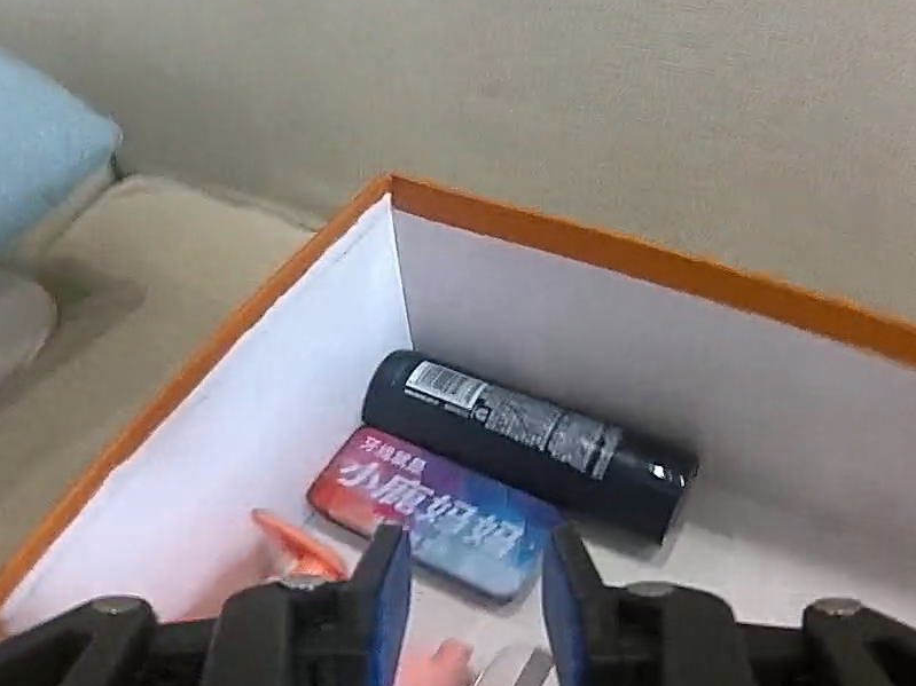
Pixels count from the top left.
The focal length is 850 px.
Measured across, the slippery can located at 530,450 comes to 3.6 cm.
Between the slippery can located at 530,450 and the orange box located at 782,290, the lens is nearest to the orange box.
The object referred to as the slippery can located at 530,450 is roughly 13.2 cm long.
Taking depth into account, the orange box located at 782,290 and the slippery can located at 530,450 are 11.5 cm apart.
